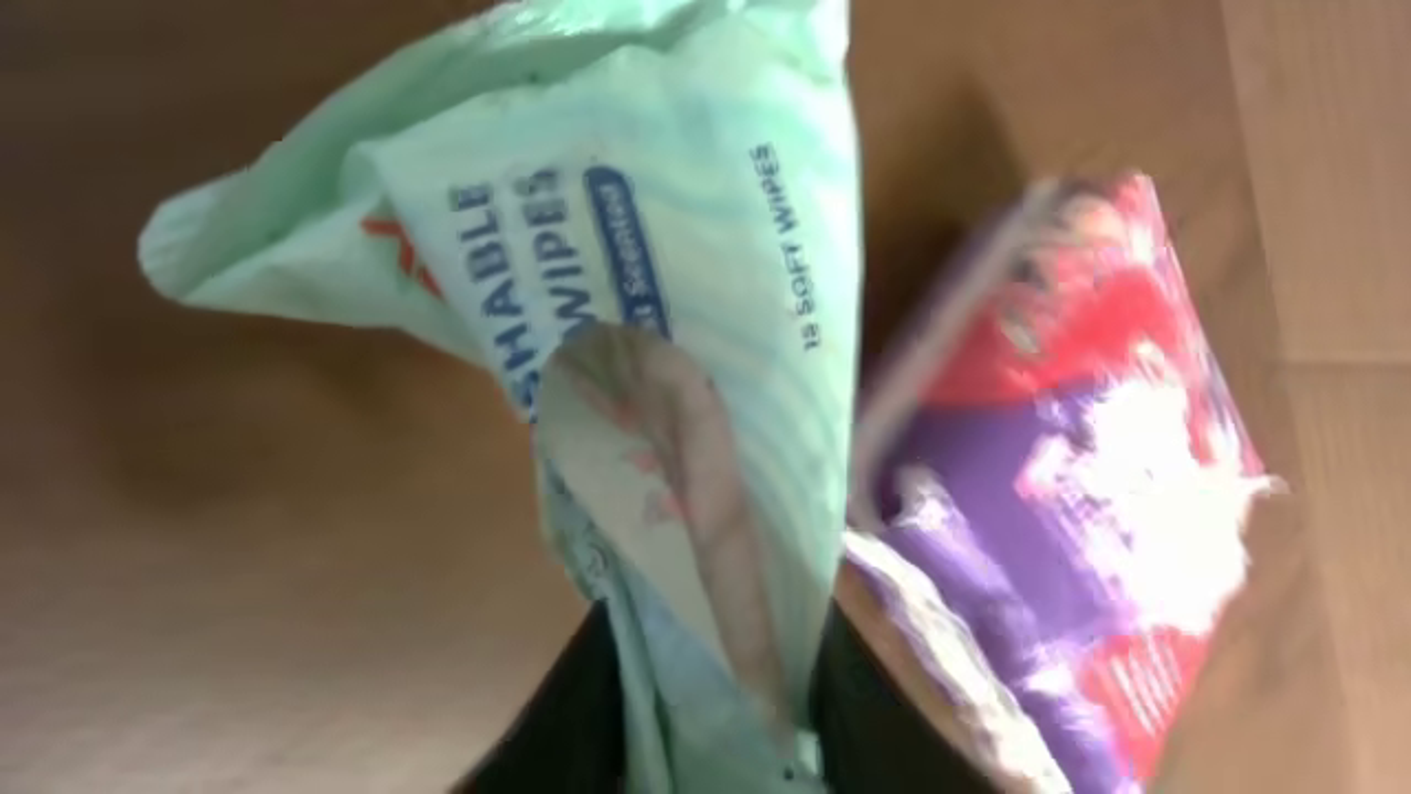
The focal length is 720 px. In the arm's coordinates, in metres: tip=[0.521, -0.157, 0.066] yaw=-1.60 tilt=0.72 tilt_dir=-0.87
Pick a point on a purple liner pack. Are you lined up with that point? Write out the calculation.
Purple liner pack: at (1061, 481)
Where the gripper would land if lowered straight down: (521, 564)
Gap right in the image ≈ 0.104 m
Gap up in the image ≈ 0.017 m
Image right, in the arm's axes = (cos(yaw), sin(yaw)) = (cos(-1.60), sin(-1.60)) = (-0.029, -1.000)
Image up, in the arm's axes = (-sin(yaw), cos(yaw)) = (1.000, -0.029)
Move = gap right × image right + gap up × image up = 0.104 × (-0.029, -1.000) + 0.017 × (1.000, -0.029) = (0.014, -0.104) m
Target = tip + move = (0.521, -0.157) + (0.014, -0.104) = (0.535, -0.261) m
Length of the move = √(0.014² + (-0.104)²) = 0.105 m
Lined up (within 0.02 m)? 0.105 ≥ 0.02, so no
